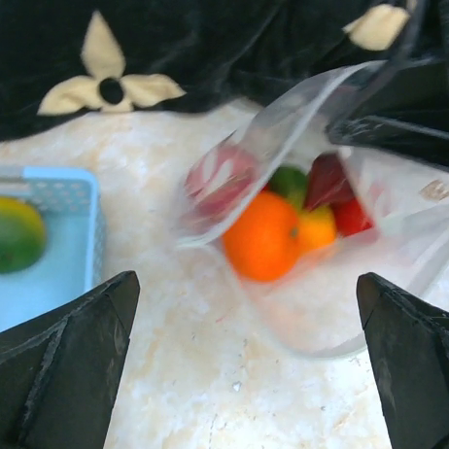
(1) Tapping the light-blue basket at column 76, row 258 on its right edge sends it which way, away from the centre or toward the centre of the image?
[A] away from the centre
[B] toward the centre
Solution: A
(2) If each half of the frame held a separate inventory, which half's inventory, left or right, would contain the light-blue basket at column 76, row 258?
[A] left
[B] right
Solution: A
